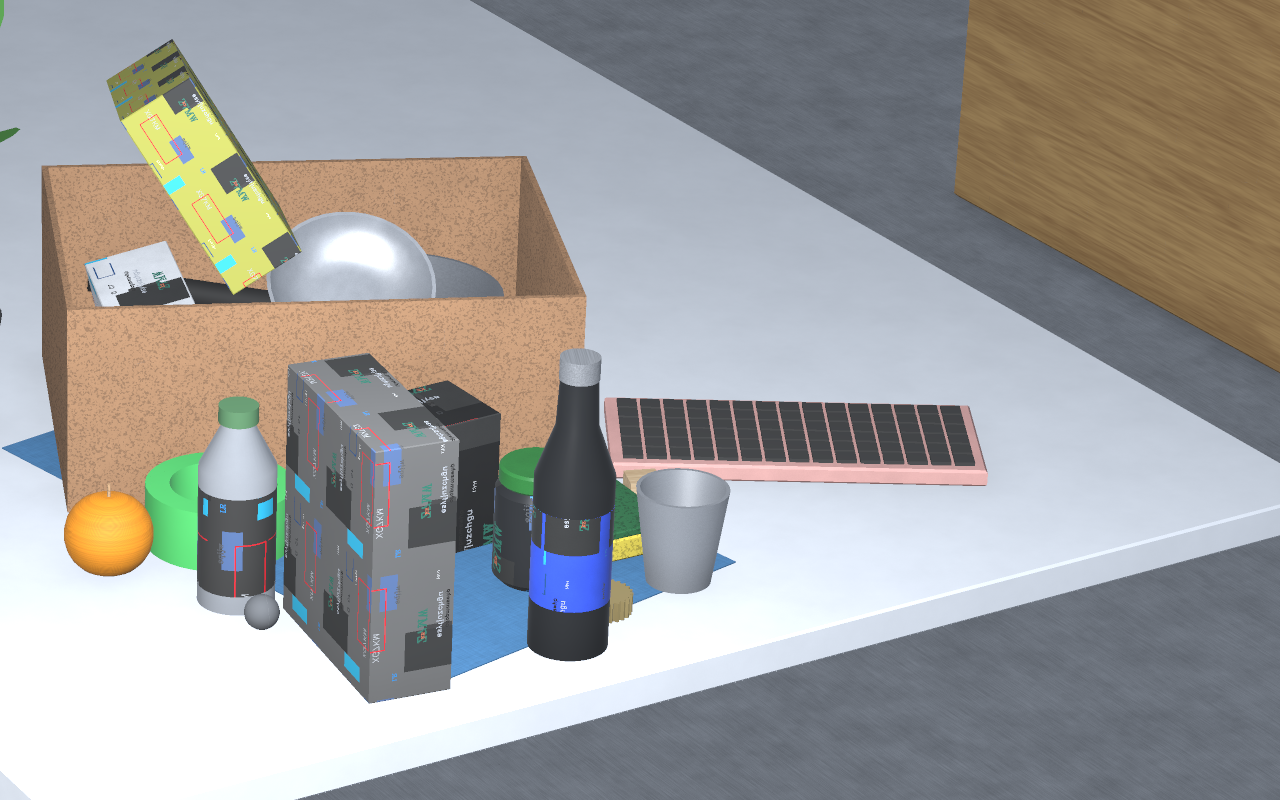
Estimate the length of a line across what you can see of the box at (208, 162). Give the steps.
Real span ≈ 6.7 cm
Opposite edges: (166, 190), (239, 143)
Apparent span = √((239 - 166)² + (190 - 143)²) = 87 px
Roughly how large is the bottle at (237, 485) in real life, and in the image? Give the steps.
Real span ≈ 16.6 cm
Opposite edges: (235, 615), (239, 396)
Apparent span = √((239 - 235)² + (615 - 396)²) = 219 px
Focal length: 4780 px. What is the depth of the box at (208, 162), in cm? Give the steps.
Depth = focal length · real span / apparent span = 4780 · 6.7 / 87 = 368.1 cm
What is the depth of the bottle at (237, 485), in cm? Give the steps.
Depth = focal length · real span / apparent span = 4780 · 16.6 / 219 = 362.3 cm
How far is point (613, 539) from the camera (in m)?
3.649
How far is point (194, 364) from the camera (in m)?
3.660
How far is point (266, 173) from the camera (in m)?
3.924
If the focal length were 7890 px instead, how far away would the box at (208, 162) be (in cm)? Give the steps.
Depth = focal length · real span / apparent span = 7890 · 6.7 / 87 = 607.6 cm
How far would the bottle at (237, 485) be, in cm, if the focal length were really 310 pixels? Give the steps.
Depth = focal length · real span / apparent span = 310 · 16.6 / 219 = 23.5 cm
